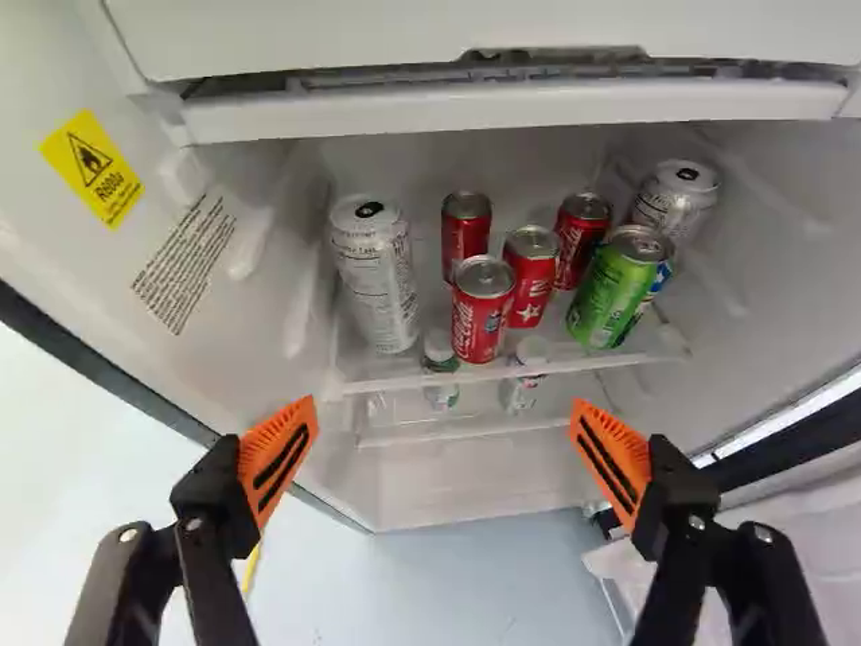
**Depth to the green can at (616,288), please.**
0.284 m

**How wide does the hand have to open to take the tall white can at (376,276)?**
0.062 m

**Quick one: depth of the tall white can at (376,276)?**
0.266 m

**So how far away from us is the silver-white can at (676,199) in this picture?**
0.272 m

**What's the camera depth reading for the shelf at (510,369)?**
0.341 m

